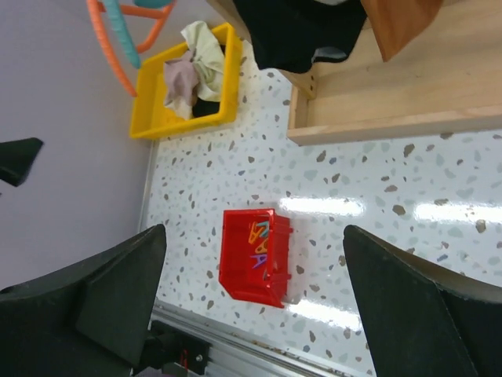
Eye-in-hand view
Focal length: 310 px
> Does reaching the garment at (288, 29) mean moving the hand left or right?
Right
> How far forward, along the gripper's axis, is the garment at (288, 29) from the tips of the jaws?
11.7 in
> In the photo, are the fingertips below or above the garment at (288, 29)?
Below
